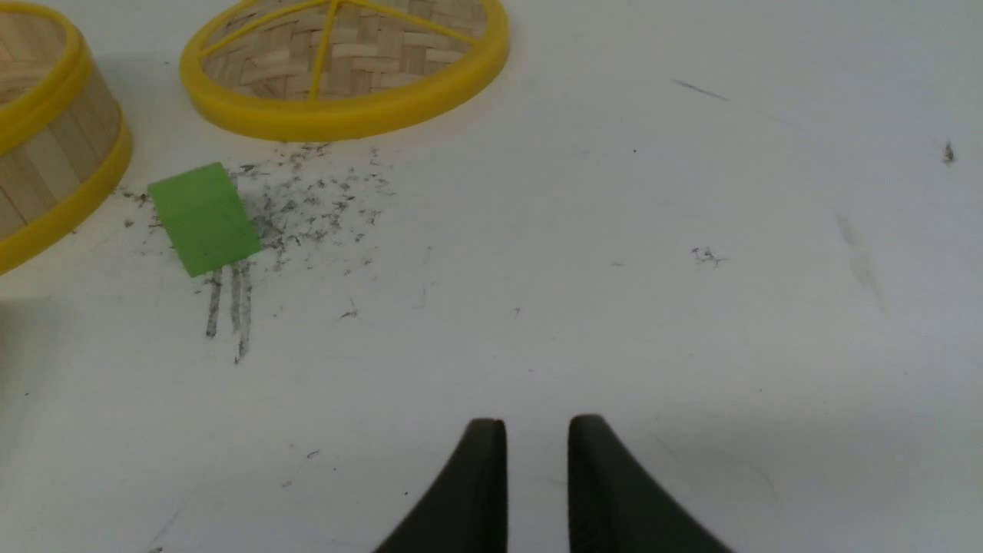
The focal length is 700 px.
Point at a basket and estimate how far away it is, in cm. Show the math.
Position in the image: (309, 70)
Endpoints: (181, 70), (499, 70)
Size in pixels = 499 - 181 = 318 px
Actual size ~ 20.8 cm
Distance = focal length * actual size / size in pixels = 700 * 20.8 / 318 = 45.8 cm
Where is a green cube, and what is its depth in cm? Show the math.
Position in the image: (200, 206)
Endpoints: (184, 173), (224, 265)
Size in pixels = sqrt((224 - 184)**2 + (265 - 173)**2) = 100 px
Actual size ~ 4.7 cm
Distance = focal length * actual size / size in pixels = 700 * 4.7 / 100 = 32.9 cm
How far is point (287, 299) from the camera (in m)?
0.321
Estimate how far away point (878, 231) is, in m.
0.325
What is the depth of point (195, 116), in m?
0.455
